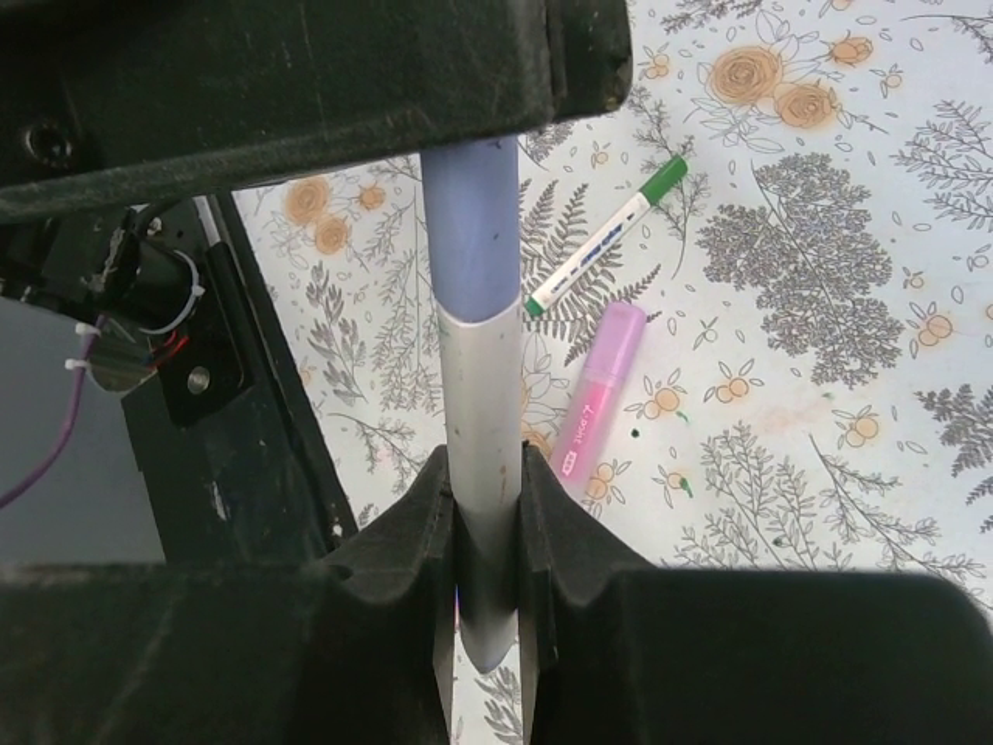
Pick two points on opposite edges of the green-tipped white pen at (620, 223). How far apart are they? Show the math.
Actual size: about 12.3 cm
Opposite edges: (529, 313), (684, 161)
Size in pixels = sqrt((684 - 529)^2 + (313 - 161)^2) = 217 px
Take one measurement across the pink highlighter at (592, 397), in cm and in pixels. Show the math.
Actual size: about 2.4 cm
Opposite edges: (574, 391), (616, 406)
Size in pixels = sqrt((616 - 574)^2 + (406 - 391)^2) = 45 px
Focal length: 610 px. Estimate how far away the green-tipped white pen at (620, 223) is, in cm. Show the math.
Distance from the camera = focal length * actual size / size in pixels = 610 * 12.3 / 217 = 34.6 cm
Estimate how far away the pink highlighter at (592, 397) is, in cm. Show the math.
Distance from the camera = focal length * actual size / size in pixels = 610 * 2.4 / 45 = 32.5 cm
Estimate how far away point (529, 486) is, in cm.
11.1
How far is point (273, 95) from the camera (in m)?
0.068
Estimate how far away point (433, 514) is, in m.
0.097
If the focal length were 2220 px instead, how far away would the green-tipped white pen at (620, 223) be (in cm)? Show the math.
Distance from the camera = focal length * actual size / size in pixels = 2220 * 12.3 / 217 = 125.8 cm
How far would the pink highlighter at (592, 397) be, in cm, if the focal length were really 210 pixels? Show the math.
Distance from the camera = focal length * actual size / size in pixels = 210 * 2.4 / 45 = 11.2 cm
